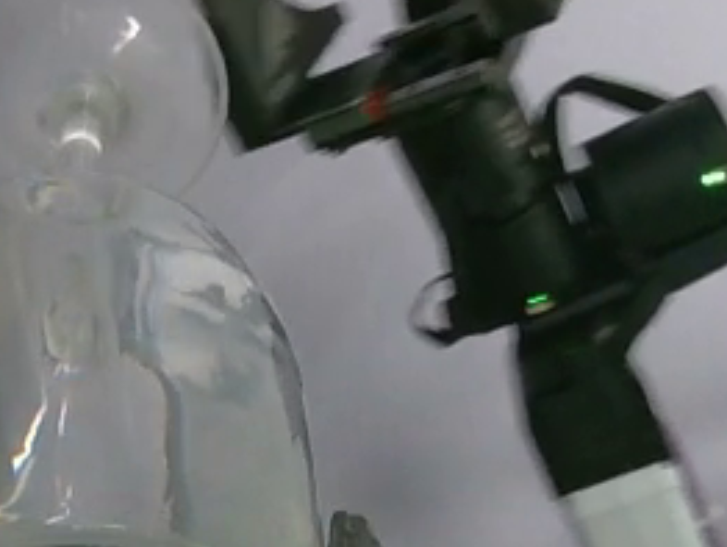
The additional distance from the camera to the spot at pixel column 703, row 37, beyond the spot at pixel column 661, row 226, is 364mm.
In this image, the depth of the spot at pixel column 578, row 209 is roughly 458mm.
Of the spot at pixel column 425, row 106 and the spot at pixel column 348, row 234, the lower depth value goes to the spot at pixel column 425, row 106.
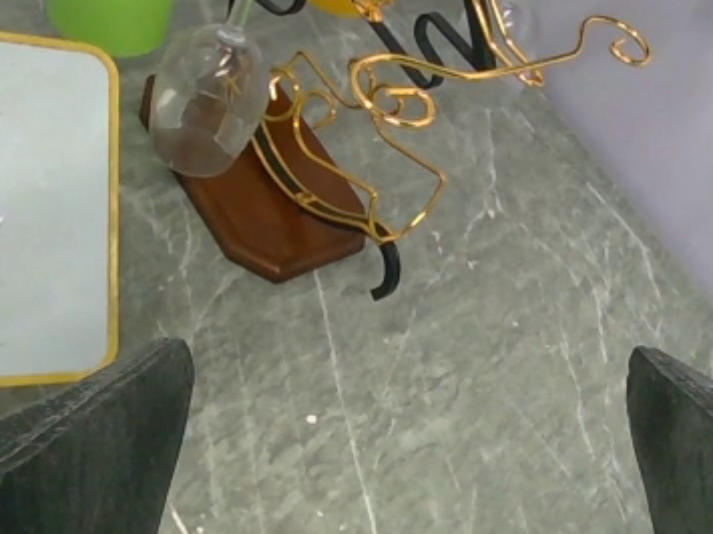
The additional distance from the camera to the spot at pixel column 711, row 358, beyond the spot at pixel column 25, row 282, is 293mm.
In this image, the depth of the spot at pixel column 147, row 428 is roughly 126mm.
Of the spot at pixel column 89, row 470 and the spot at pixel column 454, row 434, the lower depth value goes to the spot at pixel column 89, row 470.
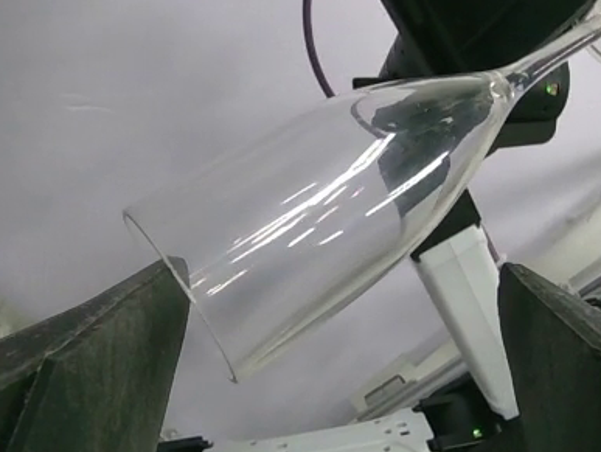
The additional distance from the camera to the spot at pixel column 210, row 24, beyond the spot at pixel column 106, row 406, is 561mm.
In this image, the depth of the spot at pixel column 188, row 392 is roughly 828mm.
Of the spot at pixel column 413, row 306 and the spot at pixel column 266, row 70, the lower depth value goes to the spot at pixel column 266, row 70.
